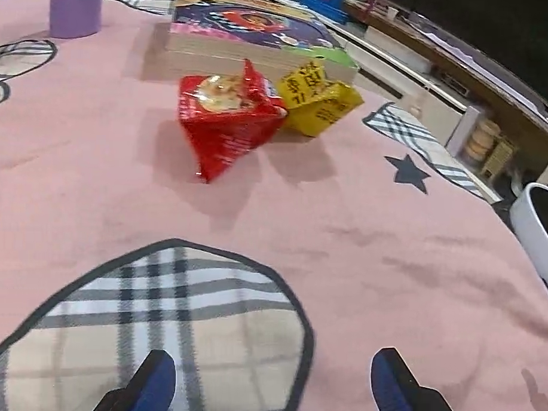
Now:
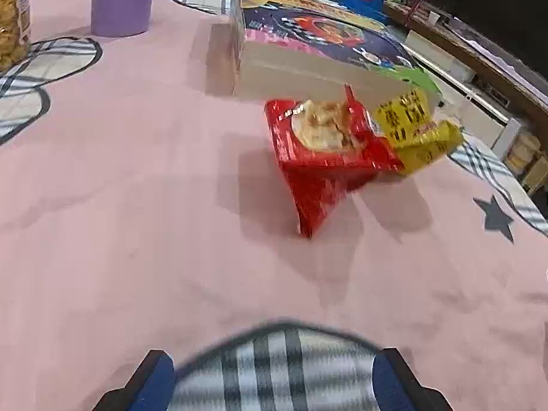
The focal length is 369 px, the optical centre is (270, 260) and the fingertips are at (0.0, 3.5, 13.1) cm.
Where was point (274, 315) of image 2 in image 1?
[166, 236]
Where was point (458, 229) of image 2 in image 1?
[363, 180]
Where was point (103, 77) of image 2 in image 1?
[55, 71]
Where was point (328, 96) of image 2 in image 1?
[235, 71]
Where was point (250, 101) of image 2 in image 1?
[174, 83]
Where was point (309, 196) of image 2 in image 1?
[210, 149]
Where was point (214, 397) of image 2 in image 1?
[109, 298]
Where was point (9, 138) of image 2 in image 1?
out of view
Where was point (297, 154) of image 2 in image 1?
[198, 115]
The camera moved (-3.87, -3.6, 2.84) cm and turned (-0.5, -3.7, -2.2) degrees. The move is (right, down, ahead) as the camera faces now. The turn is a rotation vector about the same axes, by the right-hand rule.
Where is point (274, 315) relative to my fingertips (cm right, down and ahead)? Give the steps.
Match in image 1: (166, 236)
Lens distortion: small
Corrected for the turn = (166, 236) rotated by (0.5, 3.7, 2.2) degrees = (192, 230)
Disparity in y = 230 - 315 = -85 px
Pixels from centre = 230 - 260 = -30 px
Depth = (focal length * move down - pixels from centre * move ahead) / disparity = (369 * (-3.6) - (-30) * 2.84) / (-85) = (-1328.4 - (-85.2)) / (-85) = -1243.2 / (-85) = 14.6 cm
Right of the camera = (x - centre x) * depth / focal length = (274 - 270) * 14.6 / 369 = 0.2 cm
Down from the camera = (y - centre y) * depth / focal length = (315 - 260) * 14.6 / 369 = 2.2 cm
Offset = (right, down, depth) - fingertips = (0.2, 2.2, 14.6) - (0.0, 3.5, 13.1) = (0.2, -1.3, 1.5) cm
Would the fingertips close on that exact spot? no
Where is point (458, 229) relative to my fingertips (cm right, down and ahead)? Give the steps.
Match in image 1: (363, 180)
Lens distortion: too large to triangulate
Depth: about 21.7 cm
Right of the camera: about 12.2 cm
Down from the camera: about -2.0 cm
Offset = (right, down, depth) - fingertips = (12.2, -2.0, 21.7) - (0.0, 3.5, 13.1) = (12.2, -5.5, 8.6) cm
Would the fingertips close on that exact spot? no
